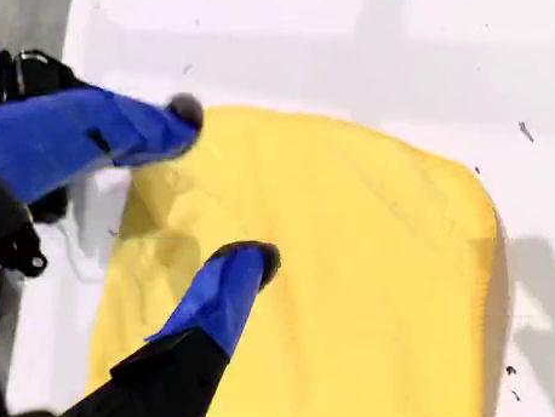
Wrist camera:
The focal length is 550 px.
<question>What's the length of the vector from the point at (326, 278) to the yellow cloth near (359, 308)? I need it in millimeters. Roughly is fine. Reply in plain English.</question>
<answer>The segment joining the point at (326, 278) and the yellow cloth near (359, 308) has a length of 26 mm.</answer>
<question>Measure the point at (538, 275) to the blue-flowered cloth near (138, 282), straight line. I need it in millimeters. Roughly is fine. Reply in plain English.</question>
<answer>I'd need a view that shows the blue-flowered cloth, and this one doesn't.</answer>
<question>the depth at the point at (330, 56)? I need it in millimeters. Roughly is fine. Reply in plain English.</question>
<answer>The estimated depth of the point at (330, 56) from the camera is 283 mm.</answer>
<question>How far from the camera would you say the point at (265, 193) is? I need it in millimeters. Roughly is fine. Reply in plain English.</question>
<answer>The camera is separated from the point at (265, 193) by 317 mm.</answer>
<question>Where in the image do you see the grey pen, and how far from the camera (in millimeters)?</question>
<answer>I can't find the grey pen in this picture.</answer>
